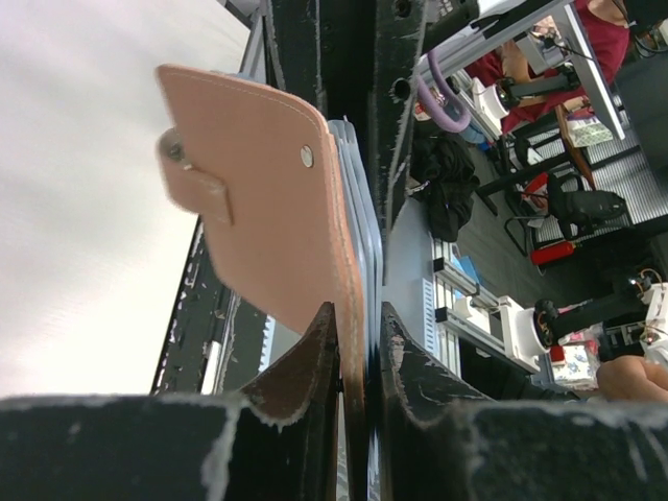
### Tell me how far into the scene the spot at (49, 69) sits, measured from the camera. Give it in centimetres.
47.1 centimetres.

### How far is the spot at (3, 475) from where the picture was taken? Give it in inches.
1.3 inches.

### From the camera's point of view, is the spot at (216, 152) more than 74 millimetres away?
Yes.

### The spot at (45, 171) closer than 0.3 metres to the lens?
No.

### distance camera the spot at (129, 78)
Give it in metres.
0.538 metres.

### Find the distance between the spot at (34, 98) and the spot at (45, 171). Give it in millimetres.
76 millimetres.

